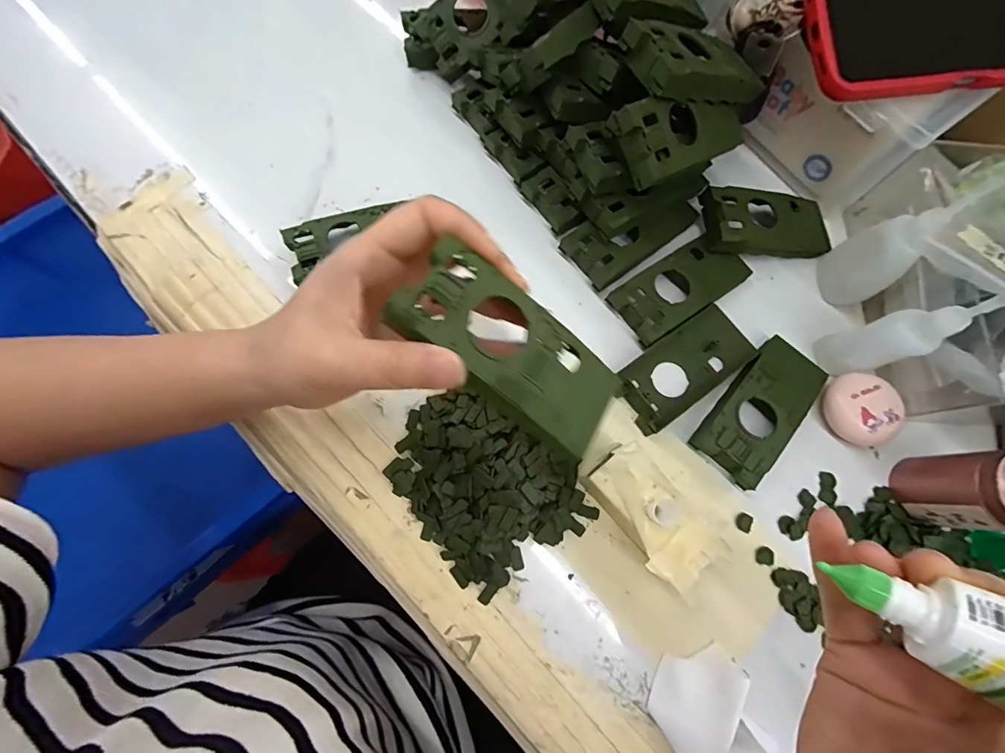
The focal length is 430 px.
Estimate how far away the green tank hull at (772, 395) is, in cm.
28.6
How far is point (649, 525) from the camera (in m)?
0.234
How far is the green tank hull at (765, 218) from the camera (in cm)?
32.0
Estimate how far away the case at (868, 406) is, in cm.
28.9
